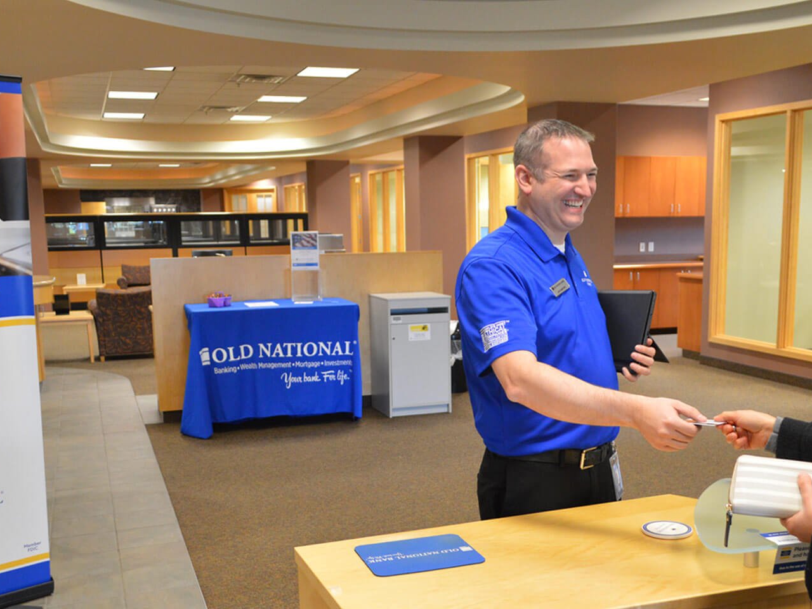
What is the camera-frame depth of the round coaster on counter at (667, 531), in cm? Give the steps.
Opposite edges: (641, 528), (692, 532)
Actual size parallel to the image plane: about 11.6 cm
Apparent size = sqrt((692 - 641)^2 + (532 - 528)^2) = 51 px
Focal length: about 770 px
Distance = focal length * actual size / apparent size = 770 * 11.6 / 51 = 175.1 cm
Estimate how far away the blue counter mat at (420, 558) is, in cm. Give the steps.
Opposite edges: (363, 562), (474, 548)
Actual size parallel to the image plane: about 23.4 cm
Apparent size = sqrt((474 - 363)^2 + (562 - 548)^2) = 112 px
Distance = focal length * actual size / apparent size = 770 * 23.4 / 112 = 160.9 cm
